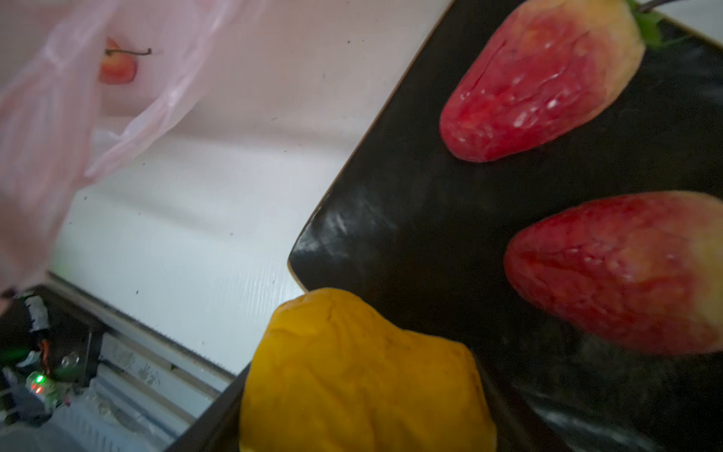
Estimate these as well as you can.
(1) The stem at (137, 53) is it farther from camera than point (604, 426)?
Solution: Yes.
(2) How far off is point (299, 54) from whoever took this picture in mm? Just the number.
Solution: 186
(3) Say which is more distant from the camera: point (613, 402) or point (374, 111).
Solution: point (374, 111)
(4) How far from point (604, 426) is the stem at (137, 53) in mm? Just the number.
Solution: 429
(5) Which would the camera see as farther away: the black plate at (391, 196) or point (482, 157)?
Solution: black plate at (391, 196)
